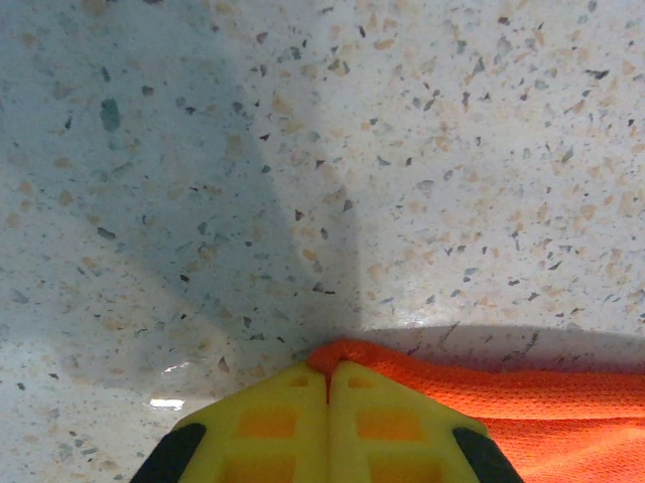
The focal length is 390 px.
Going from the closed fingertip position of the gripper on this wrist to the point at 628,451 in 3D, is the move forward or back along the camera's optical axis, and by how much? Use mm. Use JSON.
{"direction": "forward", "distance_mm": 19}

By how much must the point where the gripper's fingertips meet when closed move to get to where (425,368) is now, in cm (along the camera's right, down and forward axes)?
(2.3, -0.4, 0.1)

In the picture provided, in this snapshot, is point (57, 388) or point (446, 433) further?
point (57, 388)

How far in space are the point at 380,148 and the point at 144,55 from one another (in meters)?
0.046

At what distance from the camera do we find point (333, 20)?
70mm

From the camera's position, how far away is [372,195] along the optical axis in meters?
0.081

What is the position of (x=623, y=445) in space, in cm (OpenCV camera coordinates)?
(8.5, 5.8, 11.0)

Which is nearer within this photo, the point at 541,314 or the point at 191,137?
the point at 191,137

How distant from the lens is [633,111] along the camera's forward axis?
0.084 metres

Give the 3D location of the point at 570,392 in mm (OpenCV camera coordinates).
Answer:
(62, 38, 97)

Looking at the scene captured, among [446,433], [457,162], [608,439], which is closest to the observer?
[446,433]

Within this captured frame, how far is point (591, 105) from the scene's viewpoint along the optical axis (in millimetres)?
82

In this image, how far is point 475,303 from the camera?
9.3 cm

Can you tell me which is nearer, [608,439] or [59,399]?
[59,399]

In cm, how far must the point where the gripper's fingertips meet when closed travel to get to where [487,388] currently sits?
3.8

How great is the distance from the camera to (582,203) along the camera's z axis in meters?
0.089

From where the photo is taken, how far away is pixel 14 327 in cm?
8.0

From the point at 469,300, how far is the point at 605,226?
3.6 centimetres

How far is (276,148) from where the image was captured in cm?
7.6

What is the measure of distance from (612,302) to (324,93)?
0.090 m

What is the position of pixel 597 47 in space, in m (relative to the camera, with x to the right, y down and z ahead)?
(0.055, -0.039, 0.078)

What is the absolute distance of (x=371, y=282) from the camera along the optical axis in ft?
0.288

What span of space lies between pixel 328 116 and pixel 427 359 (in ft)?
0.206

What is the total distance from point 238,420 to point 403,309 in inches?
1.73

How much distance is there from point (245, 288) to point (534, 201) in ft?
0.219

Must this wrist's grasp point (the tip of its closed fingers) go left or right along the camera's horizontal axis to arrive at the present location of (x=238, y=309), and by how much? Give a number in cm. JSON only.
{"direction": "left", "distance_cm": 2.0}

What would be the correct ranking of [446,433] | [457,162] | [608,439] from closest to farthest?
[446,433] < [457,162] < [608,439]
